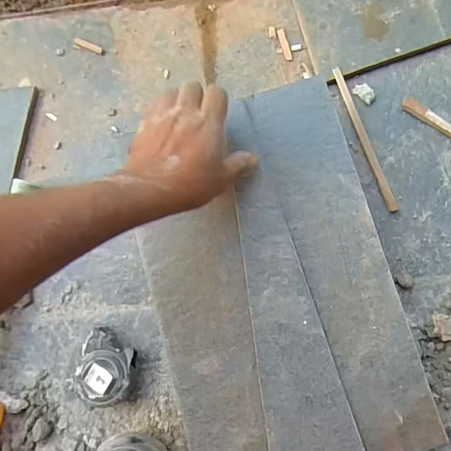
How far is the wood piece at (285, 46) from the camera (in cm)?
55.0
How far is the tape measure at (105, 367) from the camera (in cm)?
49.8
